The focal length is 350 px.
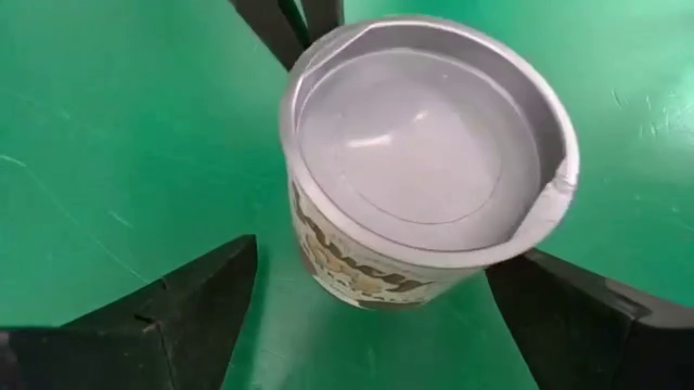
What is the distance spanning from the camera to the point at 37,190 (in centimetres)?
12.1

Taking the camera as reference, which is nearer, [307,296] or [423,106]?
[423,106]

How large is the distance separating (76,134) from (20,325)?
6.9 centimetres

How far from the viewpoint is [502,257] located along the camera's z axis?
62 mm

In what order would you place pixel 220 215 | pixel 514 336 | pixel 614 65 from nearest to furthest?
pixel 514 336
pixel 220 215
pixel 614 65

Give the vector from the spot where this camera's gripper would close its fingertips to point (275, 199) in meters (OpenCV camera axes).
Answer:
(-0.035, -0.017, 0.014)

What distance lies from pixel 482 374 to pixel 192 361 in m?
0.077

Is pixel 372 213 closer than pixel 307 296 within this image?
Yes

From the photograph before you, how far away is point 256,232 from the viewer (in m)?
0.117

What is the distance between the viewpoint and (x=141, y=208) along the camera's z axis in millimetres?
119

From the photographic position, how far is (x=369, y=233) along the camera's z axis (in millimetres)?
63

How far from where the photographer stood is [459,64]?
0.084 m

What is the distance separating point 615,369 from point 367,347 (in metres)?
0.059

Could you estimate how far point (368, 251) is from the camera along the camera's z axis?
2.54 inches

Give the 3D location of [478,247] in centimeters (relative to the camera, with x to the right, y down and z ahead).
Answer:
(2.6, 1.0, 6.9)

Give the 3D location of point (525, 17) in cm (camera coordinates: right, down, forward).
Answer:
(9.4, -9.4, 18.3)

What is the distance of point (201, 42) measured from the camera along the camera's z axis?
0.160 m

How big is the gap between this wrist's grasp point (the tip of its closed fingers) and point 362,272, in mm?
35

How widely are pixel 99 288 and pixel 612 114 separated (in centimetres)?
20.6

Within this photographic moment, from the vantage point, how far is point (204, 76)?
0.150 metres

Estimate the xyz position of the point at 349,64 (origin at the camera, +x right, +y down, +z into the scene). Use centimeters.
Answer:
(0.1, -3.0, 8.1)

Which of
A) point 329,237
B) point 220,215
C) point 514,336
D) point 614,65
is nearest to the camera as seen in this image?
point 329,237

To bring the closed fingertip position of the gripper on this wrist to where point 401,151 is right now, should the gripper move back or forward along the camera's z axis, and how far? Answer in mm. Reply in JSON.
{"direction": "back", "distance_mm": 31}

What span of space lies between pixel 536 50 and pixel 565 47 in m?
0.017

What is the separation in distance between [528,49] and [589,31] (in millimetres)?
40

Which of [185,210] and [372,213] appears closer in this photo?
[372,213]

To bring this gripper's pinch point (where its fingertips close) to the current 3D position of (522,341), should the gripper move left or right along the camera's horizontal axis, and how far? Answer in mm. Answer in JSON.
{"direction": "right", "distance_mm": 34}
